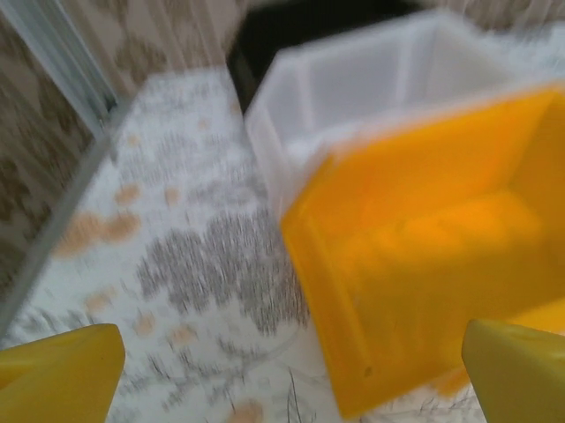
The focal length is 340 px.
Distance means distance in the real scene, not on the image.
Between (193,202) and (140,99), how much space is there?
207 millimetres

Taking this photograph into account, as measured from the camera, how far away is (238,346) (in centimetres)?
21.1

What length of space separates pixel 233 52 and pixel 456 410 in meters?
0.36

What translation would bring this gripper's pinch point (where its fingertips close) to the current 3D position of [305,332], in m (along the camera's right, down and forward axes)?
(0.010, 0.040, 0.117)

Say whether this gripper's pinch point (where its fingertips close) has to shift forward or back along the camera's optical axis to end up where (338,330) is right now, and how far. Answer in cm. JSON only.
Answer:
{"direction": "forward", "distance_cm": 7.5}

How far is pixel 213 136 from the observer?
0.35 meters

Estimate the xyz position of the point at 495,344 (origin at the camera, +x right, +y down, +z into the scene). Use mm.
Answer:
(49, 31, 79)

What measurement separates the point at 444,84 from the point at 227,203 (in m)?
0.21

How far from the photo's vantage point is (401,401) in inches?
7.07

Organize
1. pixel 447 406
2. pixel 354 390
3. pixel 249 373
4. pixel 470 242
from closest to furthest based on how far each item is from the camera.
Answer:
pixel 354 390
pixel 447 406
pixel 249 373
pixel 470 242

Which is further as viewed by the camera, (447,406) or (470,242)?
(470,242)

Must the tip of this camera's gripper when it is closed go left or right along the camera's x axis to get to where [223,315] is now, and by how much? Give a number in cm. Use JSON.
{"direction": "left", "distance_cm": 4.2}

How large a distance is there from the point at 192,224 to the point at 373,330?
16.1 cm

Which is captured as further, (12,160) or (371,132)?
(12,160)

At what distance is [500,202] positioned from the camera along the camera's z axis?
0.24m

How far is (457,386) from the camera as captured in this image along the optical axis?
17.0 centimetres

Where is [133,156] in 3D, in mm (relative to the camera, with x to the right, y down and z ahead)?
(-155, -57, 350)

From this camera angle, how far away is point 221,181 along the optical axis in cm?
30.6

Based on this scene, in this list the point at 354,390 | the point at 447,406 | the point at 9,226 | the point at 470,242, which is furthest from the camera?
the point at 9,226

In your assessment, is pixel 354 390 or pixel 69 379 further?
pixel 354 390

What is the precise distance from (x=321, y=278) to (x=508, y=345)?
115 mm

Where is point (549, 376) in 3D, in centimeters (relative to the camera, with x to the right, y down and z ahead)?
(5.0, 3.1, 6.4)

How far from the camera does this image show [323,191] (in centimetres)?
20.3

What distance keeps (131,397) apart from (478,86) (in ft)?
1.02

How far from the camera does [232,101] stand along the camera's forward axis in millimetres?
384

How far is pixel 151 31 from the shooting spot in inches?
16.03

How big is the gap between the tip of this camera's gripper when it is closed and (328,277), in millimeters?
92
